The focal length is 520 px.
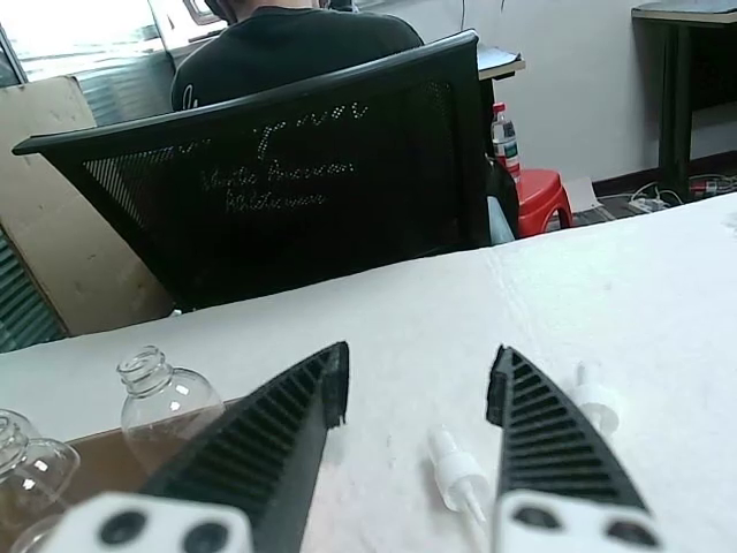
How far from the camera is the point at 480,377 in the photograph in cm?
33.4

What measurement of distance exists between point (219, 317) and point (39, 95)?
1.218 metres

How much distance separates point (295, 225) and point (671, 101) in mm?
2206

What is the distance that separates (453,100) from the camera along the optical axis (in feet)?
1.719

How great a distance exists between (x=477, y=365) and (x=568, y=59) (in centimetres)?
225.5

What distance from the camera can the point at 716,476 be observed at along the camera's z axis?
24.1cm

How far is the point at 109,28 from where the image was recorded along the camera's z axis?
6.055ft

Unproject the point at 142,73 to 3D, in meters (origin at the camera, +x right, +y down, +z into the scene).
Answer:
(-0.910, -0.783, 2.007)

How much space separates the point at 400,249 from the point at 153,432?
1.619ft

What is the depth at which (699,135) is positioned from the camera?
7.734 ft

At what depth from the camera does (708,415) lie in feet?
0.893

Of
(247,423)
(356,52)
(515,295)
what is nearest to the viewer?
(247,423)

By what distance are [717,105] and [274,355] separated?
2.585 metres

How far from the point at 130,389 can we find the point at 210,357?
20.3 cm

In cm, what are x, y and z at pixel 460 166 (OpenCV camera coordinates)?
(9.4, -12.8, 60.2)

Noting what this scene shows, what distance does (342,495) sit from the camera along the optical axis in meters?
0.278

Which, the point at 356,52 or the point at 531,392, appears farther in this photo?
the point at 356,52

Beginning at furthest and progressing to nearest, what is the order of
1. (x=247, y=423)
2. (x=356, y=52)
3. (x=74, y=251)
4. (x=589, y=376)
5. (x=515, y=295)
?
(x=74, y=251) > (x=356, y=52) > (x=515, y=295) > (x=589, y=376) > (x=247, y=423)

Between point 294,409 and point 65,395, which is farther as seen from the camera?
point 65,395

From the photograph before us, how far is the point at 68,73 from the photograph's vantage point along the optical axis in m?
1.531

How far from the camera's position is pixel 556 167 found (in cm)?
247.4

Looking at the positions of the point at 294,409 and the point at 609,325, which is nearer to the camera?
the point at 294,409

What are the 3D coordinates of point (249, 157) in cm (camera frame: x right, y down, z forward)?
(-13.3, -12.3, 53.6)
